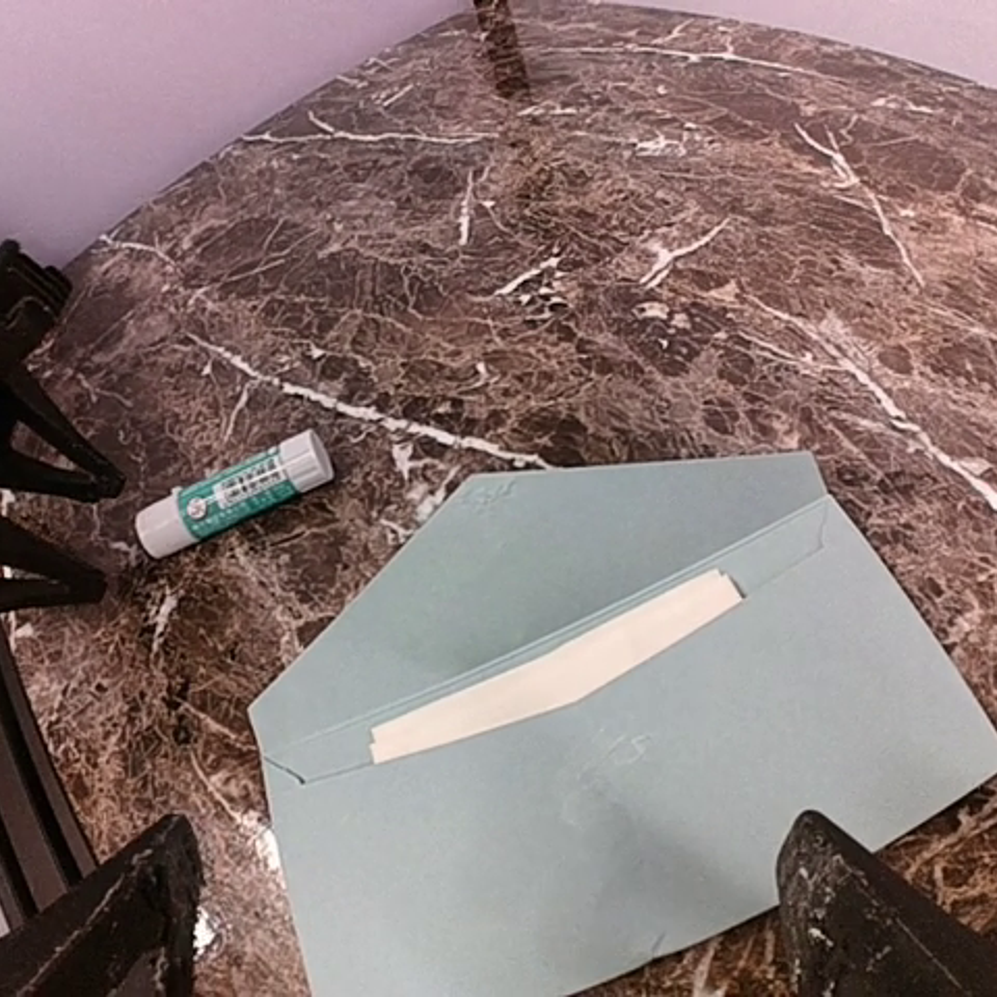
With 8 centimetres more along my pointing direction, would I still be short of the envelope seen at column 555, row 850? (Y/N) -> N
Check: the envelope seen at column 555, row 850 lies to the left of the end effector? (Y/N) -> N
How much approach distance remains between the fingertips and the green-and-white glue stick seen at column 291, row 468? Give it in centimetres. Roughly is fine. -> 20
hmm, the green-and-white glue stick... left of my hand or right? -> left
